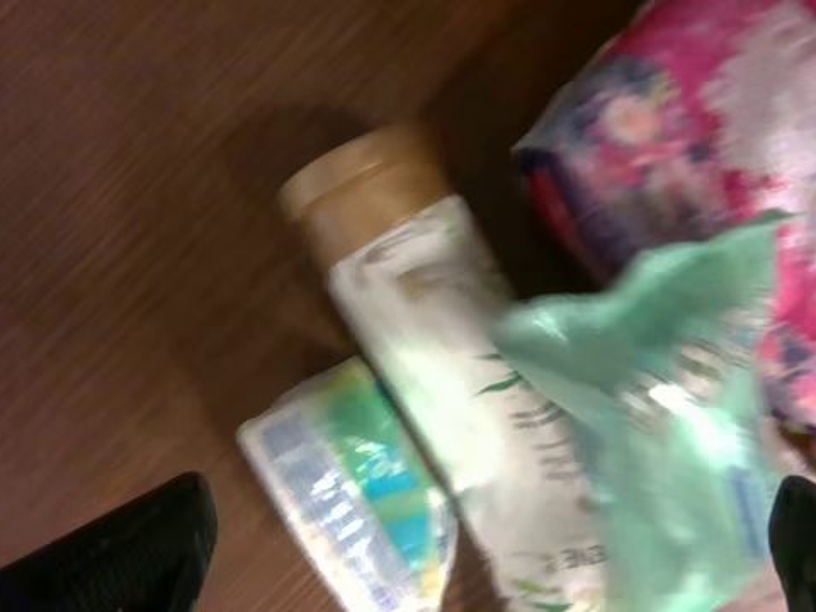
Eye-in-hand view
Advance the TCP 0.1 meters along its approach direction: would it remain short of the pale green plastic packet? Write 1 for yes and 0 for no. 0
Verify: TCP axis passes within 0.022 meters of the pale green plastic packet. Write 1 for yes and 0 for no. 0
